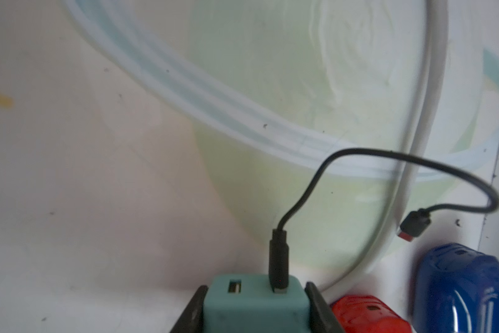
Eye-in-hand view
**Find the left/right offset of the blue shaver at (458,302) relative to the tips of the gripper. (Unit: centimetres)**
right 12.2 cm

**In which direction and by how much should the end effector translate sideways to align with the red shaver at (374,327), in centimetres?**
right 6.2 cm

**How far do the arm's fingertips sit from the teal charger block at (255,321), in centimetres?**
roughly 2.3 cm

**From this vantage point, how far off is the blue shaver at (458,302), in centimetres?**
roughly 12.6 cm

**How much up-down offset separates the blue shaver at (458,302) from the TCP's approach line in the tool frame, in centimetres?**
down 3.1 cm

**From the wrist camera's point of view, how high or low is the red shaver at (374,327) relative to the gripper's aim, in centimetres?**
down 2.7 cm

